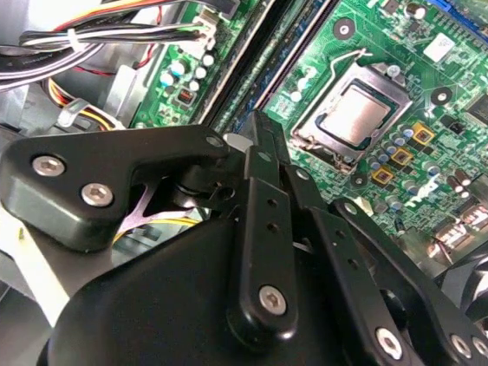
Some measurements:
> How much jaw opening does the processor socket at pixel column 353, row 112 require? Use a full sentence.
Edge to edge, the processor socket at pixel column 353, row 112 spans 65 millimetres.
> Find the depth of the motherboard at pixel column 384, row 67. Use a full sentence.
The camera depth at the motherboard at pixel column 384, row 67 is 196 millimetres.
